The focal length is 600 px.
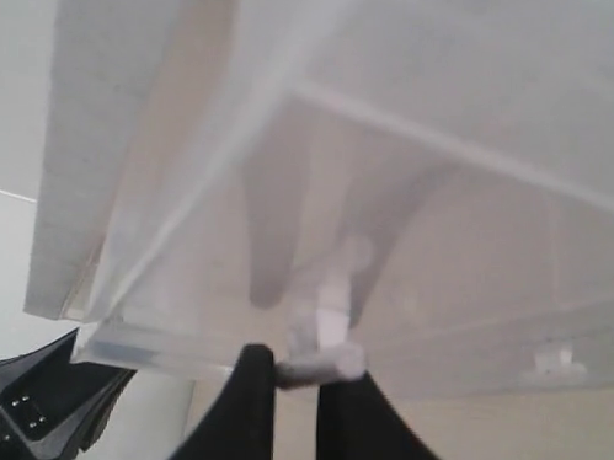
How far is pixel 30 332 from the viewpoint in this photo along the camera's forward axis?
0.835 meters

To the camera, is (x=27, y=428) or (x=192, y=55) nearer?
(x=192, y=55)

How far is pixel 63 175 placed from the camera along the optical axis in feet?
0.498

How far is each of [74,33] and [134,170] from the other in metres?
0.049

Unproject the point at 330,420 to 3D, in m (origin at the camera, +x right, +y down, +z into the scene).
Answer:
(0.003, 0.028, 0.090)

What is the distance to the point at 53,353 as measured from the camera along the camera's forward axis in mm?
269

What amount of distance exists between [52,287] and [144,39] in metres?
0.190

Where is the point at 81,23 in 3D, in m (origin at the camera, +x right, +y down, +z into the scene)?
(-0.035, -0.032, 0.096)

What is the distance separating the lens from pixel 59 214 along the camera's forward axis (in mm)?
178

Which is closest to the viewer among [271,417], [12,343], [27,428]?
[271,417]

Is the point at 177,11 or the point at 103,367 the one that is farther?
the point at 103,367

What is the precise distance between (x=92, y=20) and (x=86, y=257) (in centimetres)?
13.2

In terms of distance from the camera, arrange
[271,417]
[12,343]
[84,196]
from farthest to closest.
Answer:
[12,343]
[84,196]
[271,417]

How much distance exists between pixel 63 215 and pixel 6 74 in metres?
0.486

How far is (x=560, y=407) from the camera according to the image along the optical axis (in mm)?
277

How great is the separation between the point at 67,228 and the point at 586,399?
22.2 centimetres

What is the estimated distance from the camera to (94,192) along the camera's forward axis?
0.518ft

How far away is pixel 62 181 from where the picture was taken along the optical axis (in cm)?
15.5

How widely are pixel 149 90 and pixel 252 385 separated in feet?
0.185

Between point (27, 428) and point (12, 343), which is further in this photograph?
point (12, 343)

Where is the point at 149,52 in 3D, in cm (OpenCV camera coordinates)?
(-2.6, -2.9, 10.0)

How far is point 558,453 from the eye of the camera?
27.1cm

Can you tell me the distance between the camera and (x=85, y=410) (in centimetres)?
26.4
